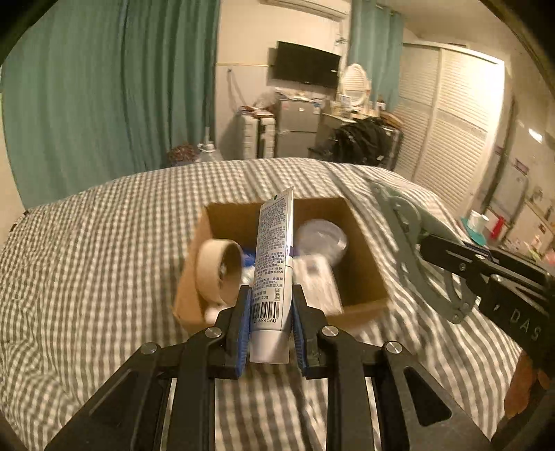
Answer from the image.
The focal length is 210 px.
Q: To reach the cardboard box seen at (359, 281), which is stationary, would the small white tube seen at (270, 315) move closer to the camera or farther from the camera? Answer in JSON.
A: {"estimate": "farther"}
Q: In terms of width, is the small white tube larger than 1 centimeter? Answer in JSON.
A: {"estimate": true}
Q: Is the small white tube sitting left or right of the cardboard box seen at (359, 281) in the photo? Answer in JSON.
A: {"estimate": "left"}
